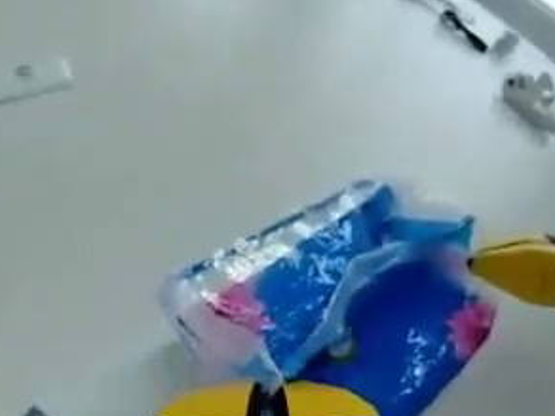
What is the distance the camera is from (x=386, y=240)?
17.5 centimetres

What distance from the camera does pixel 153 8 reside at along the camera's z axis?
1.389ft

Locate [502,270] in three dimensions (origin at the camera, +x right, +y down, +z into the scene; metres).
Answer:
(0.113, 0.031, 0.178)

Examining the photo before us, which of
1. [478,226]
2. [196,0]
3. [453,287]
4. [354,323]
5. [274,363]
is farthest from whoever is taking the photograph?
[196,0]

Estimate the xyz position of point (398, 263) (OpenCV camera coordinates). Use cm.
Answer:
(5.0, 2.3, 16.2)

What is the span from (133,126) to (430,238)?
219 mm

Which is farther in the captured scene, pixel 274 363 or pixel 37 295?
pixel 37 295

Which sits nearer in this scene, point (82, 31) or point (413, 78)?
point (82, 31)

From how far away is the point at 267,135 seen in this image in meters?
0.320

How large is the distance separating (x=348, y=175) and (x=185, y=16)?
0.283m

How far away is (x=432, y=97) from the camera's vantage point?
0.482 metres

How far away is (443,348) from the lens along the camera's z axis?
14.6cm

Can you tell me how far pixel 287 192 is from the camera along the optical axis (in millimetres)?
284

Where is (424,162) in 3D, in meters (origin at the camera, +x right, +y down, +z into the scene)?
(0.142, -0.044, 0.370)

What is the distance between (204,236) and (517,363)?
0.800 ft

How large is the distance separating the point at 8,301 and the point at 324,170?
23.8 cm

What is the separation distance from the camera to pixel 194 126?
30.1 cm

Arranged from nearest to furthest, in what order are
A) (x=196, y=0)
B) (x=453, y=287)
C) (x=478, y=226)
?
(x=453, y=287) → (x=478, y=226) → (x=196, y=0)

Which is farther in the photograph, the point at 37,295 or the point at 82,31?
the point at 82,31

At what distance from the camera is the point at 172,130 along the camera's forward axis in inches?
11.45

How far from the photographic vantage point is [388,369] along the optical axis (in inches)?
5.49

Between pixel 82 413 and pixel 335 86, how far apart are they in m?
0.374

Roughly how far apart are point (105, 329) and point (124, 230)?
63 mm
